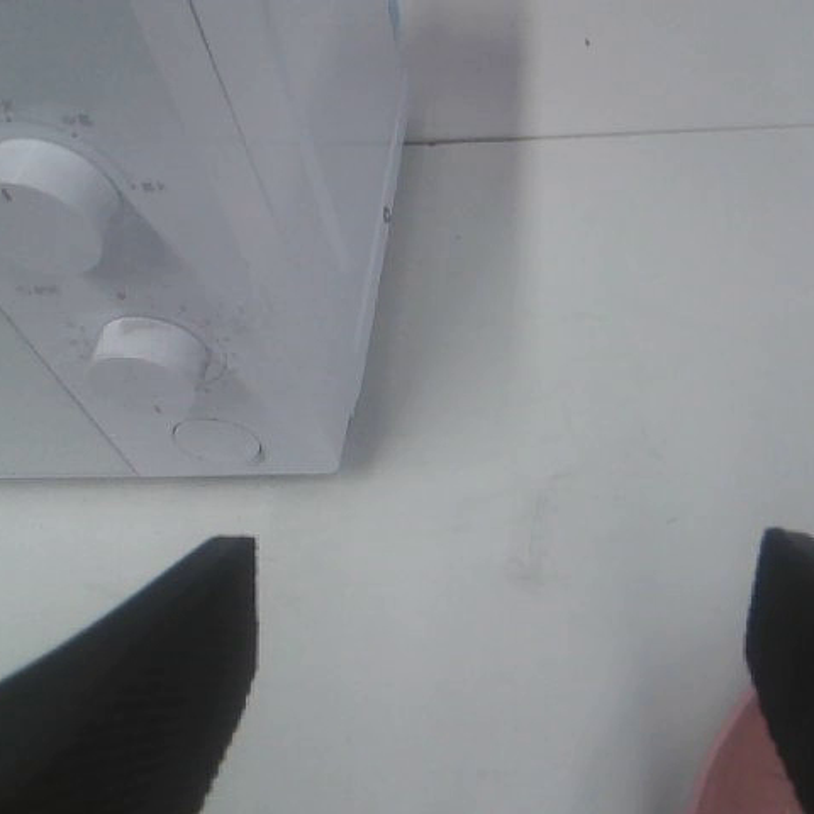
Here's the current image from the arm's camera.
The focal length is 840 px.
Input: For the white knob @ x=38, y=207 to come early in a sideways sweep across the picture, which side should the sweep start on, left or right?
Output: left
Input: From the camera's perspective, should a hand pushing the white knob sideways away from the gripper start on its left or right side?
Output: right
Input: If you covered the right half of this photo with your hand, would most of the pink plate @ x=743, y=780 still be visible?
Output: no
